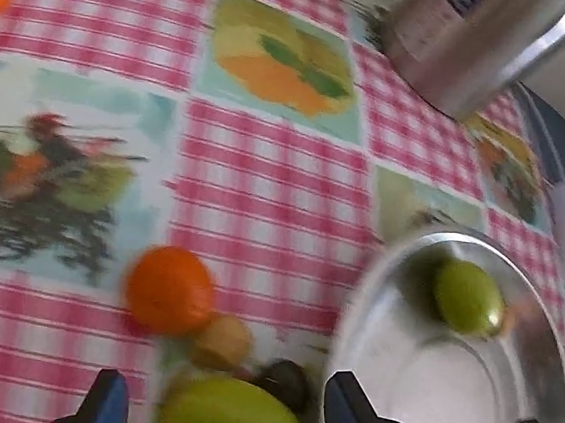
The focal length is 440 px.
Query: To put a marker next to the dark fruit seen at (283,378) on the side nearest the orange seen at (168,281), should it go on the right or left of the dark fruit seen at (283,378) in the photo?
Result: Left
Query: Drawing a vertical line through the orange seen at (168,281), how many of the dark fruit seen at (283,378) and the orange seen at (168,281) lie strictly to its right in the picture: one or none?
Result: One
